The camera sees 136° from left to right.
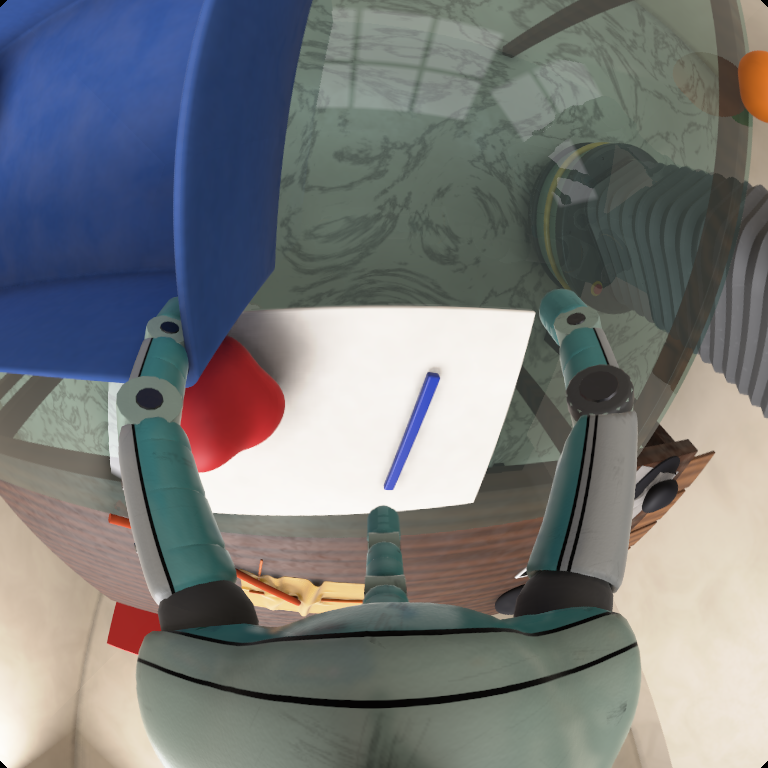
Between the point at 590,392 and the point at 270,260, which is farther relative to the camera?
the point at 270,260

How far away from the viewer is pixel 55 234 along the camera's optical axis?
0.147 m

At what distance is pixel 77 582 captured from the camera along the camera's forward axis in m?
1.384

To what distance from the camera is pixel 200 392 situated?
0.176m

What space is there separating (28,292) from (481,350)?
15.61 inches

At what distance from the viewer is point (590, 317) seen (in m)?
0.087

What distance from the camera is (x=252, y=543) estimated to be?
48.1 centimetres

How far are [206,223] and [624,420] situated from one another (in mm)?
124

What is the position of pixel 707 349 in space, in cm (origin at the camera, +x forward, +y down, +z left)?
(46.5, -7.7, -72.5)

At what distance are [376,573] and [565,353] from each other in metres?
0.117

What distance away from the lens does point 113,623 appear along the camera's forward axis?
2.720 ft

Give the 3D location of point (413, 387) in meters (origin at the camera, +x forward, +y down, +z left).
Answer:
(0.274, 0.003, -0.025)

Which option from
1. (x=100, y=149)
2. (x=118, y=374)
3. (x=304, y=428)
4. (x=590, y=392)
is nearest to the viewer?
(x=590, y=392)

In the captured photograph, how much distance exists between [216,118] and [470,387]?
0.264m

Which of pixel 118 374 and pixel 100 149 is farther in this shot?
pixel 100 149

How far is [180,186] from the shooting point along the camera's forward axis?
6.1 cm

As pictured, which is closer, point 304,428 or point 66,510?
point 304,428

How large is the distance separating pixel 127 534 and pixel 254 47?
0.750 m

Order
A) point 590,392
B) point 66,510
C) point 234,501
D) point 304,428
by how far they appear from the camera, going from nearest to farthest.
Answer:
point 590,392, point 304,428, point 234,501, point 66,510

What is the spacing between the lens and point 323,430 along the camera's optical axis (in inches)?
11.43

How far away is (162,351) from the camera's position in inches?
3.03

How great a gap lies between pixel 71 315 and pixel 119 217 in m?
0.094

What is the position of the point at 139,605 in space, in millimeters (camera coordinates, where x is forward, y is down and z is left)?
(777, 843, 931)
